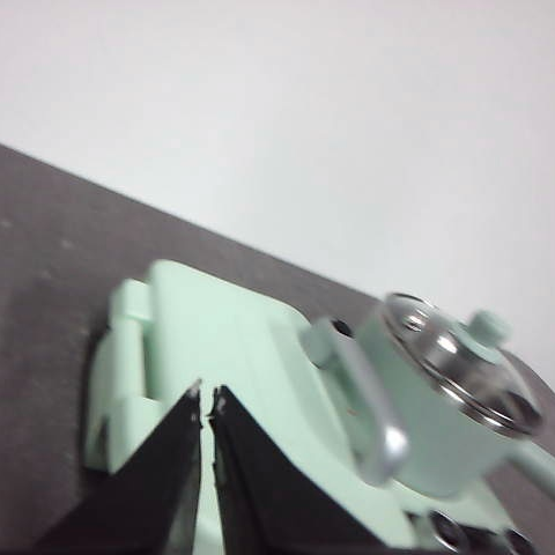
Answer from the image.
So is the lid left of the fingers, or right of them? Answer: right
